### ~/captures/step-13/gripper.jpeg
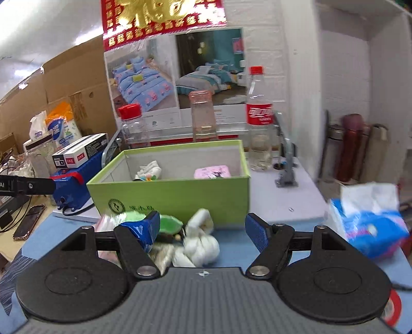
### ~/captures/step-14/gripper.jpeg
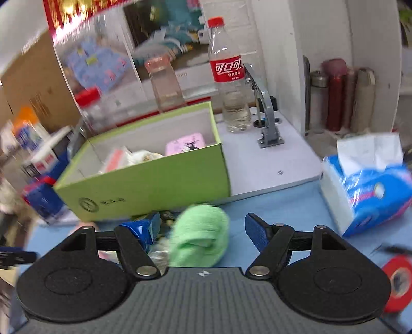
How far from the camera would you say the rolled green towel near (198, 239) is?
About 15.7 cm
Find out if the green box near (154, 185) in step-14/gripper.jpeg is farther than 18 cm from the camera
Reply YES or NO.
YES
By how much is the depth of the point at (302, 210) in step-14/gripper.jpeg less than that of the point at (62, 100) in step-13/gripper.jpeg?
30.0 cm
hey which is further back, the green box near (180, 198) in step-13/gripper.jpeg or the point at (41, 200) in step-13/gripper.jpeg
The point at (41, 200) in step-13/gripper.jpeg
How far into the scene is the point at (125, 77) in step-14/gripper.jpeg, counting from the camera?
About 43.1 cm
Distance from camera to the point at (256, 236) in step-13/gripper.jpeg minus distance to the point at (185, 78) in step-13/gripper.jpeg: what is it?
About -37.9 cm
